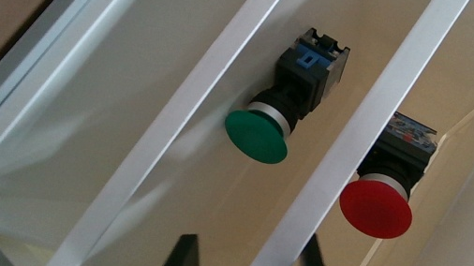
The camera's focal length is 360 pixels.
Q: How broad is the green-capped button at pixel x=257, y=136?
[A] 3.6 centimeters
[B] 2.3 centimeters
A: [A]
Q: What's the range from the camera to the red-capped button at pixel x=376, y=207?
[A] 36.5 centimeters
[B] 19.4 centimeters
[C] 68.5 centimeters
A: [B]
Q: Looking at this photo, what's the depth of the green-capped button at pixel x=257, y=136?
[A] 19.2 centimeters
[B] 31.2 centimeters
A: [A]
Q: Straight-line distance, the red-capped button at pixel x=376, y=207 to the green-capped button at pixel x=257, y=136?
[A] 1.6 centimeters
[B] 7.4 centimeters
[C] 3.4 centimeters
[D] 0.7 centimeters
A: [B]
